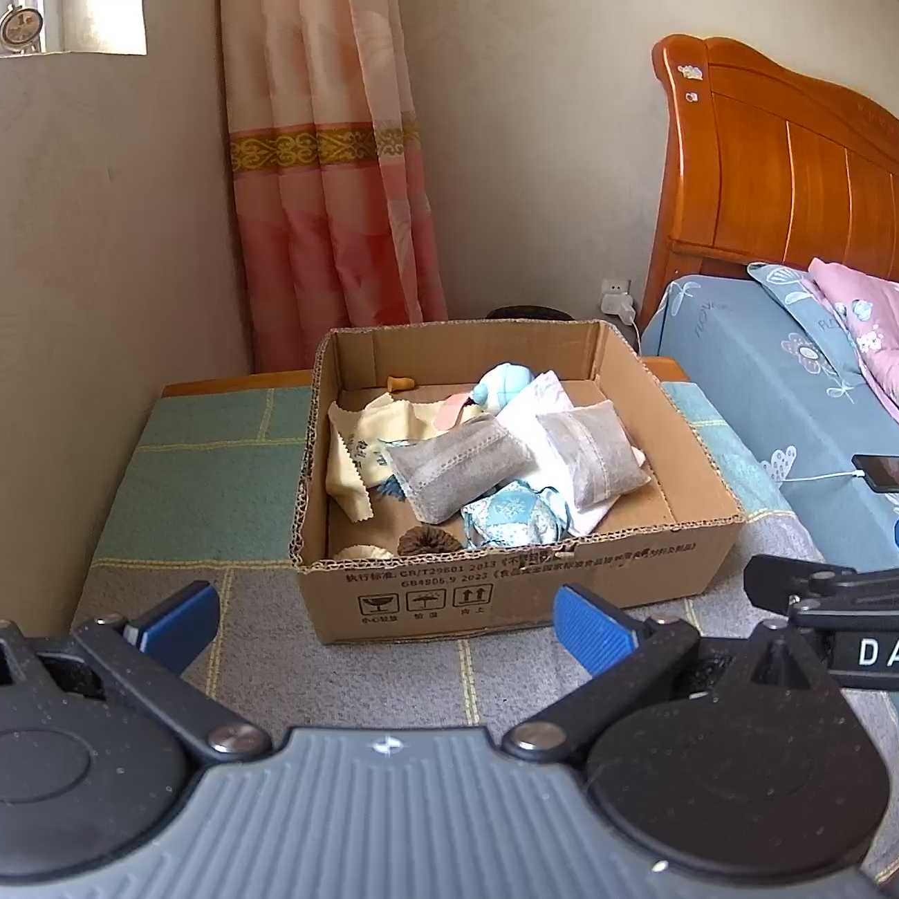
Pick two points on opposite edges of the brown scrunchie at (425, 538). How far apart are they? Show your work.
Physical size ≈ 3.4 cm
Edges: (399, 541), (455, 537)
Size in the image = sqrt((455 - 399)^2 + (541 - 537)^2) = 56 px
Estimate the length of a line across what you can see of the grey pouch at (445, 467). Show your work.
Physical size ≈ 8.4 cm
Edges: (403, 490), (510, 434)
Size in the image = sqrt((510 - 403)^2 + (490 - 434)^2) = 121 px
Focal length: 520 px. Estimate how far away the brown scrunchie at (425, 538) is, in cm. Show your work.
Depth = focal length * physical size / size in the image = 520 * 3.4 / 56 = 31.6 cm
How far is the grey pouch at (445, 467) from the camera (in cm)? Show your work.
Depth = focal length * physical size / size in the image = 520 * 8.4 / 121 = 36.1 cm
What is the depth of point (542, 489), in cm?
33.3
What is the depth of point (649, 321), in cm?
114.7
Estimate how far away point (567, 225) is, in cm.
112.9
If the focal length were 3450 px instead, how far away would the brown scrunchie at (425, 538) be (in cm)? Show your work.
Depth = focal length * physical size / size in the image = 3450 * 3.4 / 56 = 209.5 cm
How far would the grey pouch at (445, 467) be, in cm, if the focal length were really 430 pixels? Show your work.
Depth = focal length * physical size / size in the image = 430 * 8.4 / 121 = 29.9 cm
